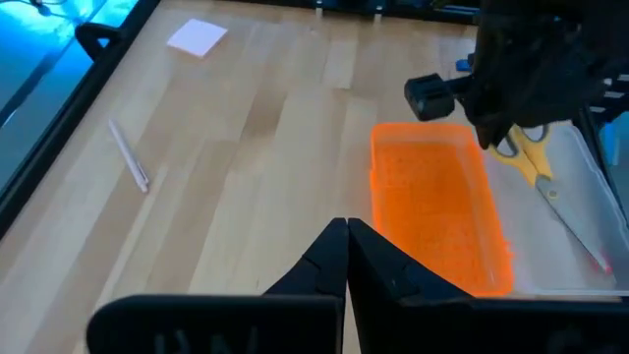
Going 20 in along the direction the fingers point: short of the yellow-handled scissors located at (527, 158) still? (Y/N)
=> N
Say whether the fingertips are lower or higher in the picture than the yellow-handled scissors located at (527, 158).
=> Lower
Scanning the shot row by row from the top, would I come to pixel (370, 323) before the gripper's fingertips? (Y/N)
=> N
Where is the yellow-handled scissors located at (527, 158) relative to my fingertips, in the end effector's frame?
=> Right: 21.4 cm, down: 3.8 cm, forward: 23.1 cm
